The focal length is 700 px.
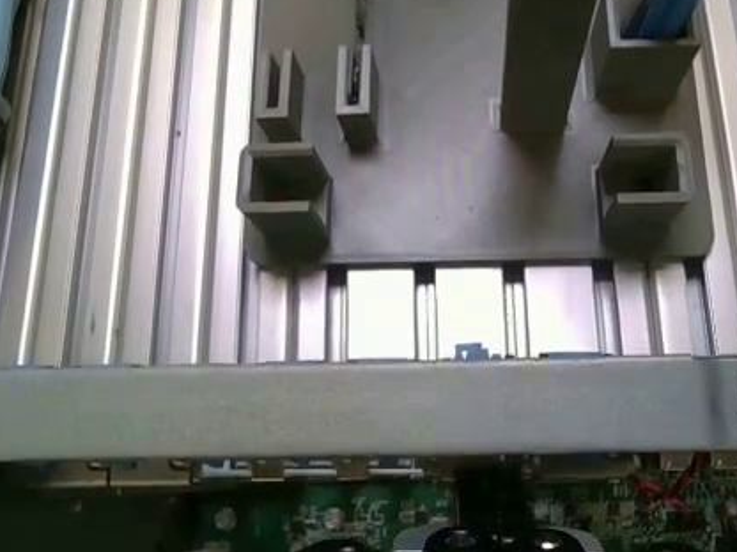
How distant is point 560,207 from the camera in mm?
307

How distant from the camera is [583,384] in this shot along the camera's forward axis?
12.1cm

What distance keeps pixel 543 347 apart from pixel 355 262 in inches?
3.57

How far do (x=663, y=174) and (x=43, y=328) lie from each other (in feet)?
0.918

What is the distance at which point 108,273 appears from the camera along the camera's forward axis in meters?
0.331

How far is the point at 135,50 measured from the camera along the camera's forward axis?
1.196 ft

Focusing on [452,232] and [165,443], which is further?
[452,232]

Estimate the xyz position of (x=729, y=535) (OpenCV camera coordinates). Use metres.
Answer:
(0.132, 0.095, 0.242)

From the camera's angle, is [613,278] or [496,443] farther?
[613,278]

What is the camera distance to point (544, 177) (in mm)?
311

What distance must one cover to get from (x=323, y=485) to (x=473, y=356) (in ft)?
0.270

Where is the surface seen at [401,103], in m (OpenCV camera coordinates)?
(0.016, -0.082, 0.330)

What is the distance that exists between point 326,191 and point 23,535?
181mm

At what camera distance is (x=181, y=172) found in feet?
1.123

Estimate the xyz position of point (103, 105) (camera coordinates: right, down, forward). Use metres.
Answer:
(-0.130, -0.085, 0.358)

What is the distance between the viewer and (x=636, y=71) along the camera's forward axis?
29.5 centimetres

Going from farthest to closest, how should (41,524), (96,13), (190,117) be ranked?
(96,13) → (190,117) → (41,524)

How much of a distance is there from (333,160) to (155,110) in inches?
3.81

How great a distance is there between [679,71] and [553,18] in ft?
0.302

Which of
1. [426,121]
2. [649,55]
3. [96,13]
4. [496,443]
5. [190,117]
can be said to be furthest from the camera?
[96,13]

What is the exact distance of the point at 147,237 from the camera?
0.334 metres

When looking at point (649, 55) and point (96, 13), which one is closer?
point (649, 55)

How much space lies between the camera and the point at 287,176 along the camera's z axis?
0.989 feet
